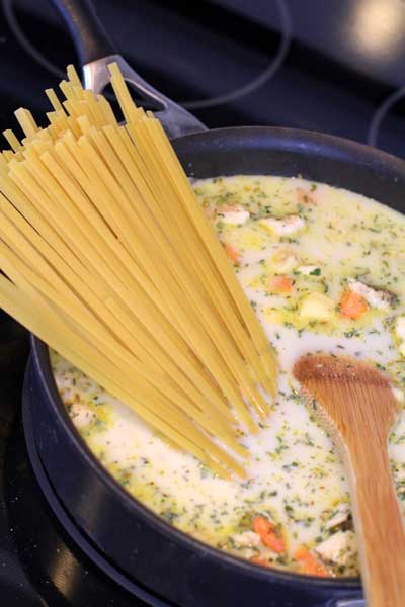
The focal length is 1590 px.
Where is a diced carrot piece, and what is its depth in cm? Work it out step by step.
Position in the image: (268, 534)
Opposite edges: (254, 517), (281, 552)
Size in the image = √((281 − 254)² + (552 − 517)²) = 44 px
Actual size ≈ 2.4 cm
Depth = focal length × actual size / size in the image = 1590 × 2.4 / 44 = 86.7 cm
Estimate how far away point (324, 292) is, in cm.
97.3
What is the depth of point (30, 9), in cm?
120.1
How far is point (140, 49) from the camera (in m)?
1.19
